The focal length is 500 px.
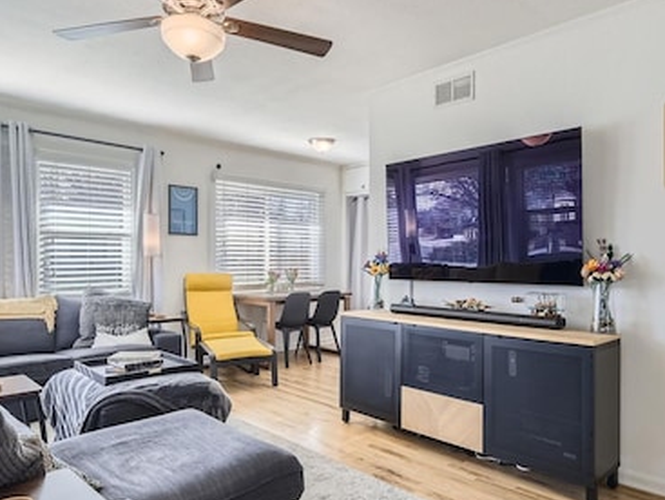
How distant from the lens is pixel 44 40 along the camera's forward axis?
10.3 feet

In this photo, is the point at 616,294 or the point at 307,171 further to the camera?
the point at 307,171

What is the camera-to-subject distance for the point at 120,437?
1.96m

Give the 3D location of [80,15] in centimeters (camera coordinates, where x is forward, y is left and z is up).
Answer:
(284, 141, 130)

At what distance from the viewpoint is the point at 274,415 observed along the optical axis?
381 cm

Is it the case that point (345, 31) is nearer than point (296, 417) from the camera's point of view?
Yes

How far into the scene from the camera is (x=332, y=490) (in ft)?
8.38

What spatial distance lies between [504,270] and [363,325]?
102 centimetres

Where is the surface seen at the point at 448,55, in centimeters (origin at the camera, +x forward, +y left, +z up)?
(345, -77, 128)

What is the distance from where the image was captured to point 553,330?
2849mm

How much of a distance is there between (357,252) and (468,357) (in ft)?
15.2

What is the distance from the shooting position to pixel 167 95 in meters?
4.17

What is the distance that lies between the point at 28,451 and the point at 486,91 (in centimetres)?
325

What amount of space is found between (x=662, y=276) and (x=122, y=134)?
4.68 m

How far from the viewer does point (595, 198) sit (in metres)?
2.91

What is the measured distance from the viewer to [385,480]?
269cm

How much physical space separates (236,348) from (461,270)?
2.36 metres

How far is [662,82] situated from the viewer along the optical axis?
271 centimetres

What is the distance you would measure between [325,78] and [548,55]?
154cm

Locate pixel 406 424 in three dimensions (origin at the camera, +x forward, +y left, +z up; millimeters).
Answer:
(3246, -485, -1157)

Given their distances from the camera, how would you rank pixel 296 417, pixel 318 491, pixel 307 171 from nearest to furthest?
pixel 318 491 < pixel 296 417 < pixel 307 171

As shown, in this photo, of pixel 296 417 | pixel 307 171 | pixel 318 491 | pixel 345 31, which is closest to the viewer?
pixel 318 491

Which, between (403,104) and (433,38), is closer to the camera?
(433,38)
